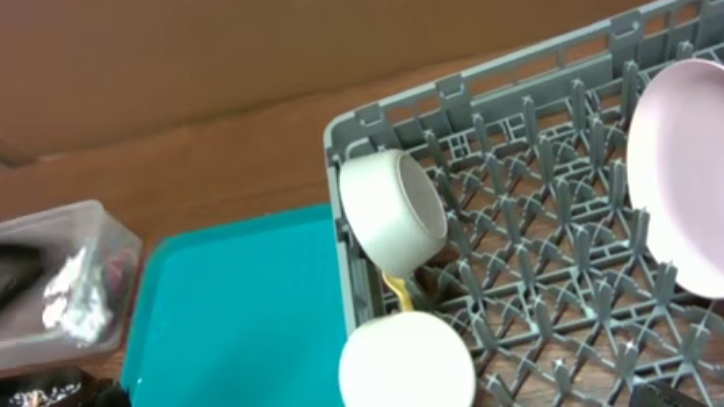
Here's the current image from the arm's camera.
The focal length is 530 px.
What's the camera's distance to the surface at column 340, row 23? Report lengths in m.
I'd say 0.703 m.
For this image, determine the depth of the surface at column 232, row 120. Report lengths in m.
About 0.848 m.
How far away does the surface at column 97, row 56 sit from the point where this was shot? Report lengths in m.
About 0.784 m.
Checking: how far is the surface at column 667, row 38 from my camera right now? Report lengths in m.
Approximately 0.555 m.
does the surface at column 125, row 254 exceed 0.3 m in distance from the camera
(Y/N)
Y
please estimate depth for the surface at column 110, row 143
Report lengths in m.
0.939 m.
